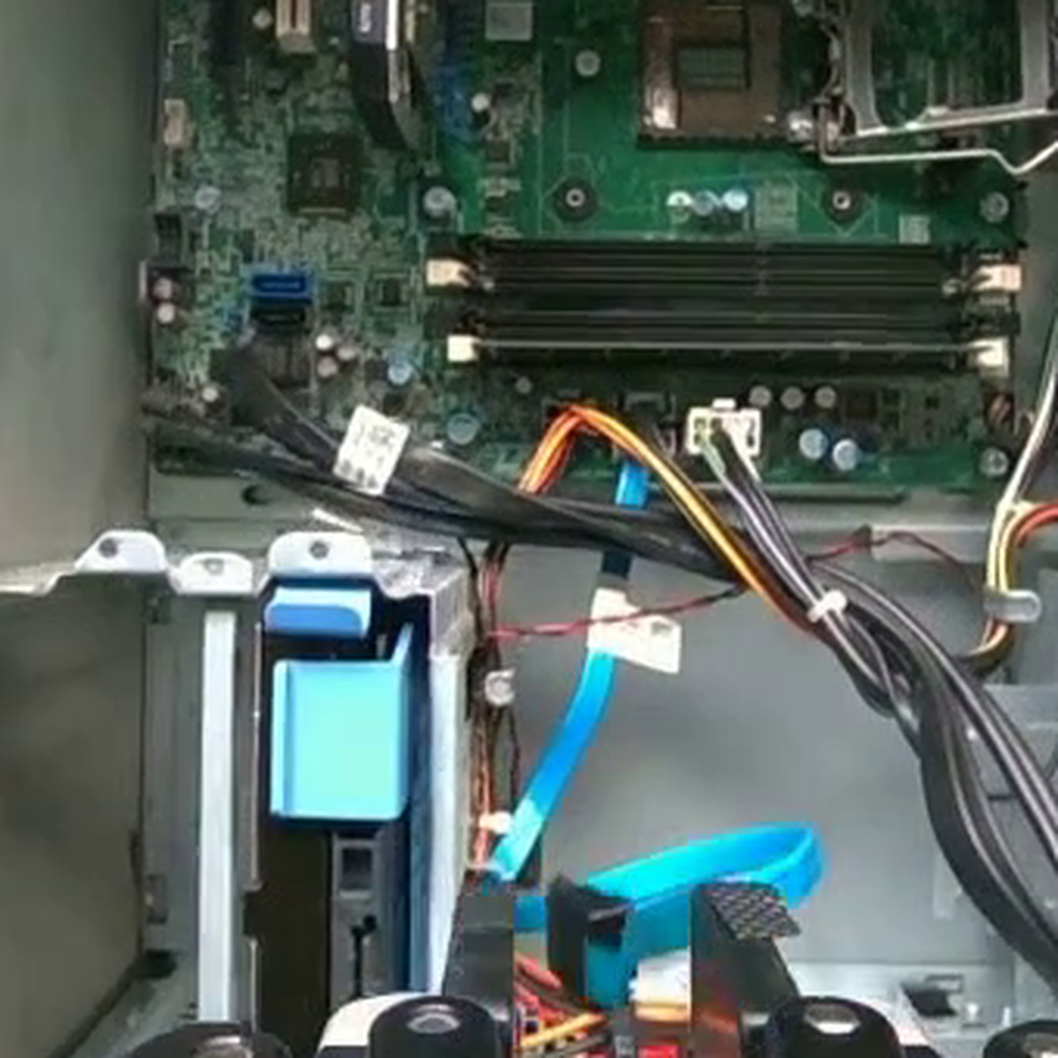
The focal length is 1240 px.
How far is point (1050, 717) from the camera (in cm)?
30.2
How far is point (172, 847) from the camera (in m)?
0.362
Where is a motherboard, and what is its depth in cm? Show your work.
Position in the image: (617, 57)
Opposite edges: (166, 62), (1052, 103)
Size in the image = sqrt((1052 - 166)**2 + (103 - 62)**2) = 887 px
Physical size ~ 24.3 cm
Depth = focal length * physical size / size in the image = 1240 * 24.3 / 887 = 34.0 cm
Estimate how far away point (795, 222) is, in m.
0.348
